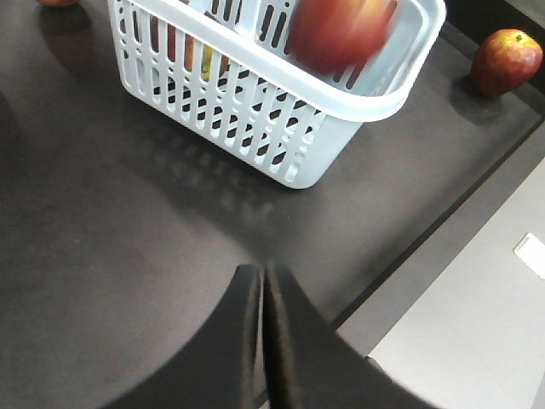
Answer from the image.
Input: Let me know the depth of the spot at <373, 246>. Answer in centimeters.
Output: 39.5 centimeters
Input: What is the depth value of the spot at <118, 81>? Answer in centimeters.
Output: 43.5 centimeters
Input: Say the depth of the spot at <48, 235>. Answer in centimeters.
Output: 33.2 centimeters
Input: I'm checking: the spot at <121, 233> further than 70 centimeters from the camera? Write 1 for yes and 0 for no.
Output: 0
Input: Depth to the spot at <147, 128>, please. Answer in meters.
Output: 0.410 meters
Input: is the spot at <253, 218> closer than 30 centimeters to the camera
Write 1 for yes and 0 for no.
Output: 0
